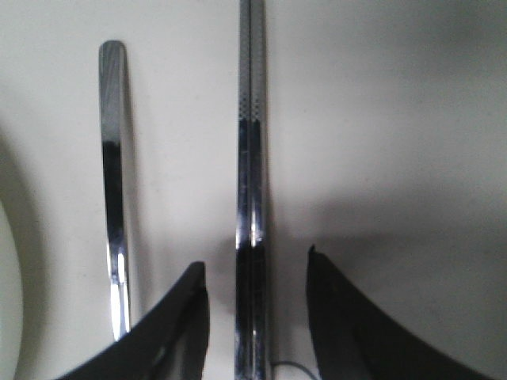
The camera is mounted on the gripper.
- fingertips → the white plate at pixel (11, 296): 0.09 metres
